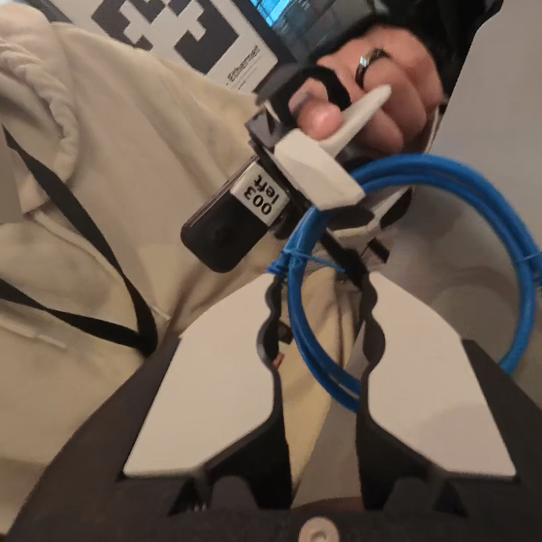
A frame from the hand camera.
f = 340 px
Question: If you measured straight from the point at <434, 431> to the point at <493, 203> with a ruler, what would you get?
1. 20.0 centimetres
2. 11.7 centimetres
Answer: 2. 11.7 centimetres

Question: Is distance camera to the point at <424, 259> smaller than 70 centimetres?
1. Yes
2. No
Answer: 1. Yes

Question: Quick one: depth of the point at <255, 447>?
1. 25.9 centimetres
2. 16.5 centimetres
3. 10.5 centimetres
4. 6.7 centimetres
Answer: 4. 6.7 centimetres

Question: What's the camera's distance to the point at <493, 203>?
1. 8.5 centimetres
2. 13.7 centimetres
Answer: 2. 13.7 centimetres

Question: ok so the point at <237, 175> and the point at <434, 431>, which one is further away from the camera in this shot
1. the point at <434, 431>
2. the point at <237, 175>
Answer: 2. the point at <237, 175>

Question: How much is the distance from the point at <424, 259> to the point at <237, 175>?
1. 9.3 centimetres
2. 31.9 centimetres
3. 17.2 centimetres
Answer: 3. 17.2 centimetres

